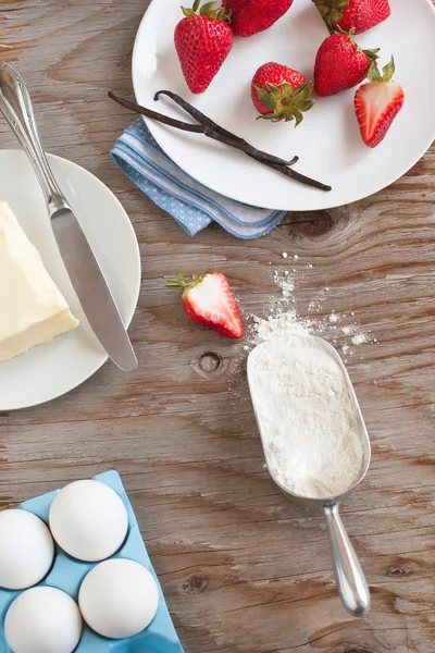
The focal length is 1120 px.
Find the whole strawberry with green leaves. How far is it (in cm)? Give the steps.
Location: (340, 64)
Endpoints: (314, 89), (359, 48)
Size in the image = √((359 − 314)² + (89 − 48)²) = 61 px
True size ≈ 3.7 cm
Distance from the camera = focal length × true size ÷ size in the image = 1120 × 3.7 ÷ 61 = 67.9 cm
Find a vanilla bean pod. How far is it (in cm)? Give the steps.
Location: (224, 139)
Endpoints: (109, 91), (328, 187)
Size in the image = √((328 − 109)² + (187 − 91)²) = 239 px
True size ≈ 14.6 cm
Distance from the camera = focal length × true size ÷ size in the image = 1120 × 14.6 ÷ 239 = 68.4 cm
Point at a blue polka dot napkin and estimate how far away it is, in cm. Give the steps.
Location: (185, 189)
Endpoints: (115, 146), (261, 235)
Size in the image = √((261 − 115)² + (235 − 146)²) = 171 px
True size ≈ 10.5 cm
Distance from the camera = focal length × true size ÷ size in the image = 1120 × 10.5 ÷ 171 = 68.8 cm
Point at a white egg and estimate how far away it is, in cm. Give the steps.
Location: (88, 520)
Endpoints: (67, 485), (109, 556)
Size in the image = √((109 − 67)² + (556 − 485)²) = 82 px
True size ≈ 4.4 cm
Distance from the camera = focal length × true size ÷ size in the image = 1120 × 4.4 ÷ 82 = 60.1 cm
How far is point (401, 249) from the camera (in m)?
0.70
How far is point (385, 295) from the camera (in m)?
0.69
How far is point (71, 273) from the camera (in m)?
0.66
